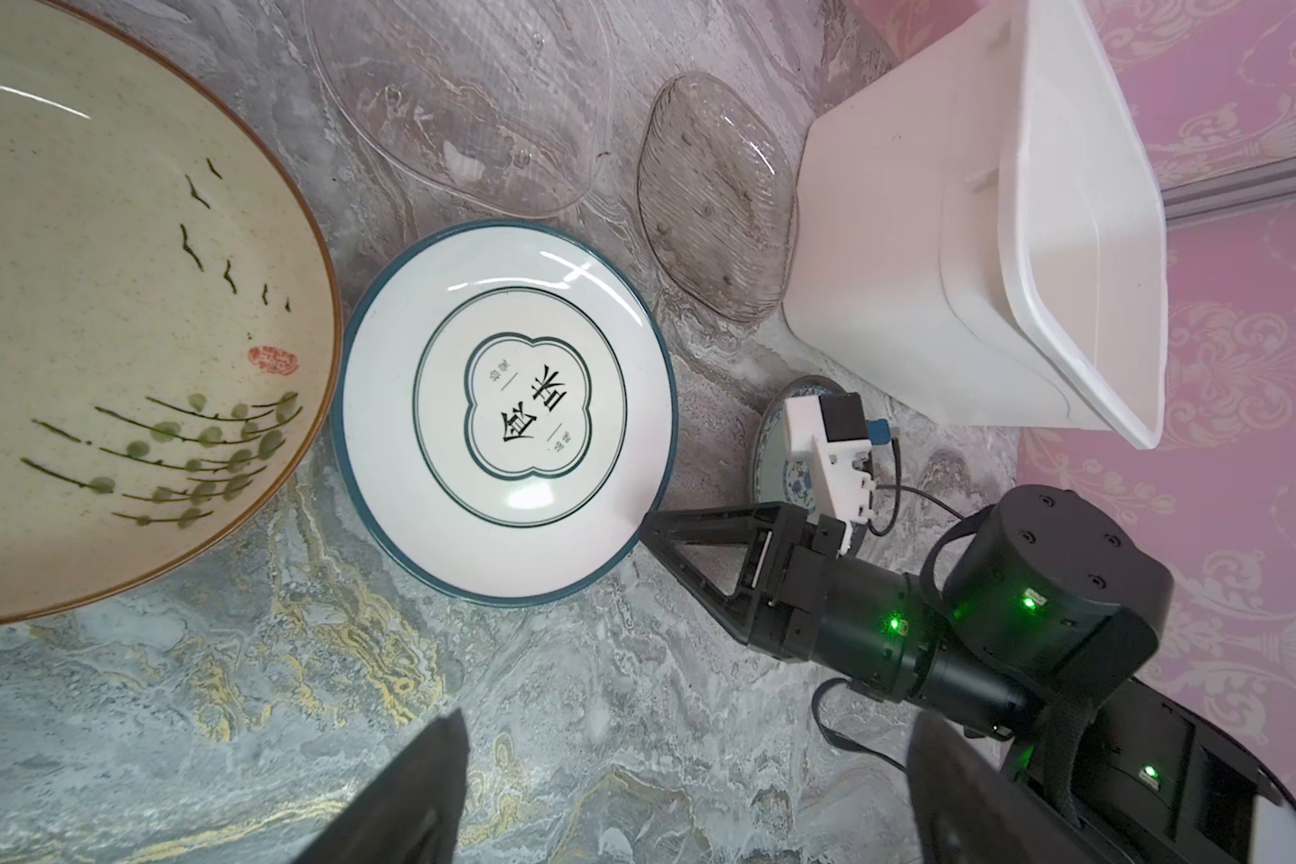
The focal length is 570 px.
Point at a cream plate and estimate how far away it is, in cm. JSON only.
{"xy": [62, 319], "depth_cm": 19.2}
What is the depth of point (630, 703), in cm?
34.0
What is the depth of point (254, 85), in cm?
23.3
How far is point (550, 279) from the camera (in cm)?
30.7
